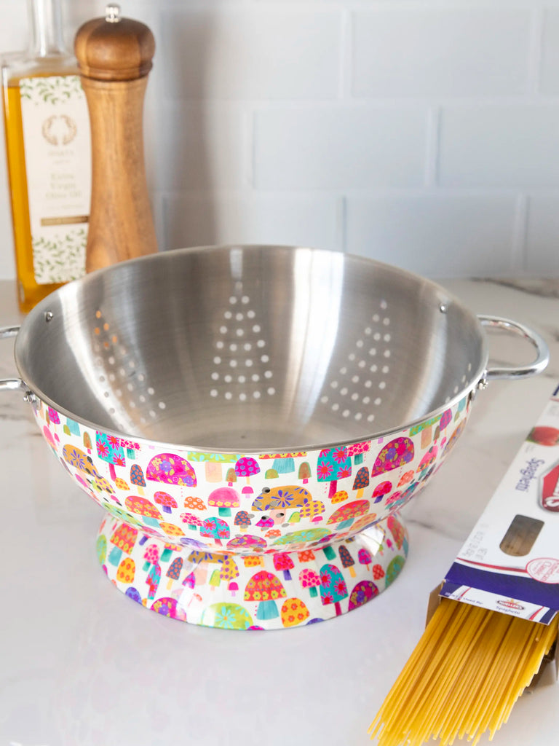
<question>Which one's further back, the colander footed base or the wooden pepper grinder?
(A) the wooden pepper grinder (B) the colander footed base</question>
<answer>(A)</answer>
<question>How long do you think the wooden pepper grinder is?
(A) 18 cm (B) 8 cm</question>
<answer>(A)</answer>
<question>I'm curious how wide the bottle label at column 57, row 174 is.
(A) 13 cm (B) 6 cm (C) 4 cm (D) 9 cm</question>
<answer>(C)</answer>
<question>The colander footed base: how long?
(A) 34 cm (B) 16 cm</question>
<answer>(B)</answer>
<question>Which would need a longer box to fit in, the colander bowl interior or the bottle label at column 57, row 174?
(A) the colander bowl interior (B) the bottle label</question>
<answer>(A)</answer>
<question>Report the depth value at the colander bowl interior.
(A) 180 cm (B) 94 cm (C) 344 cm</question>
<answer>(B)</answer>
